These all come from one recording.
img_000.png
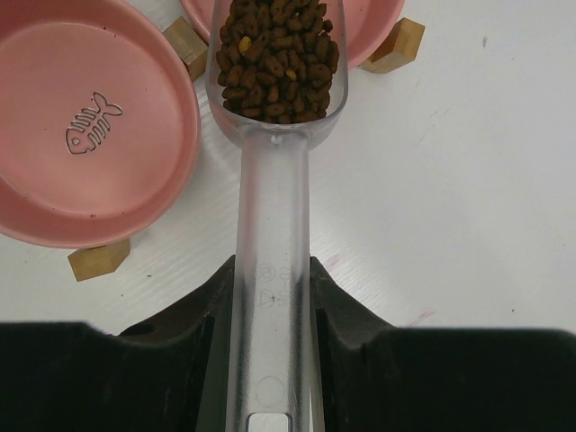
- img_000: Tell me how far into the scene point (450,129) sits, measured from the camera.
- 27.1 centimetres
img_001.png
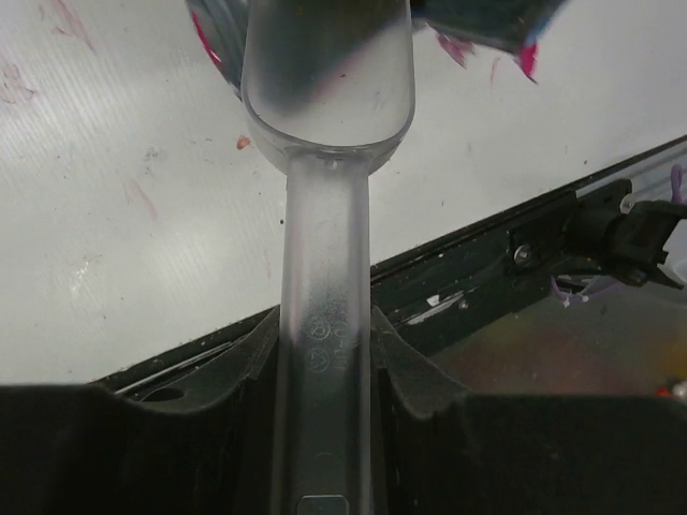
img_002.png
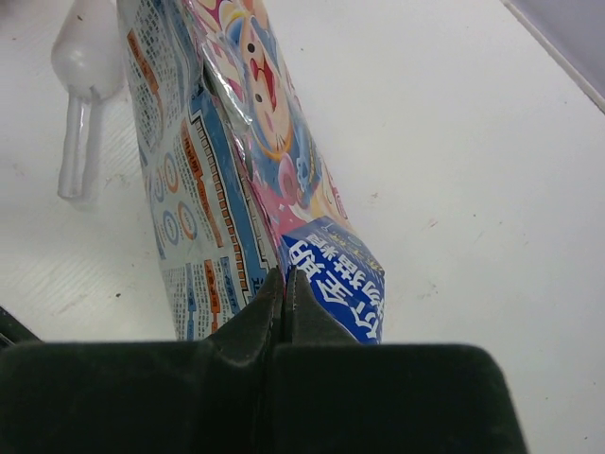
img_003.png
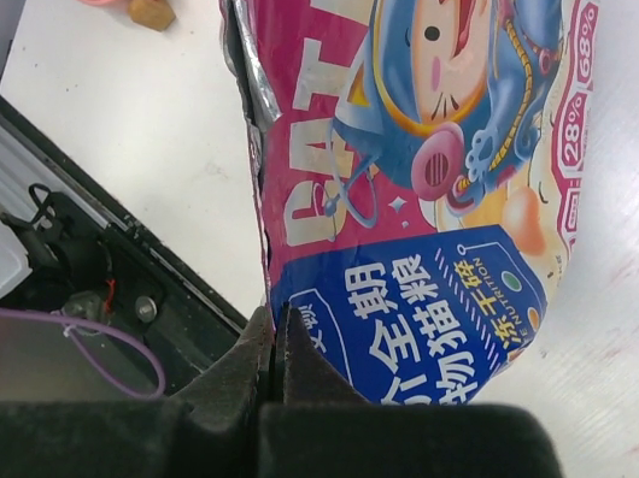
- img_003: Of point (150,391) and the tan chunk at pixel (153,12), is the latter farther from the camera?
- no
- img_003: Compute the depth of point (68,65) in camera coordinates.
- 53.1 centimetres
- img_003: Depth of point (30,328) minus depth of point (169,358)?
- 9.0 centimetres
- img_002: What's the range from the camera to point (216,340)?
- 8.0 centimetres
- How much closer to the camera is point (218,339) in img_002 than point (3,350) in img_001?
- 26.3 centimetres
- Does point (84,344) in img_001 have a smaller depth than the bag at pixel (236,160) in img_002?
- no
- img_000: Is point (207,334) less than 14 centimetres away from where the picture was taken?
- yes
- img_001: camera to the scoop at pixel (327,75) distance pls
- 13.4 centimetres
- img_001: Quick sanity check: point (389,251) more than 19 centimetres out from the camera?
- yes
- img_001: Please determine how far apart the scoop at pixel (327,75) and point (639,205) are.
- 44.6 centimetres
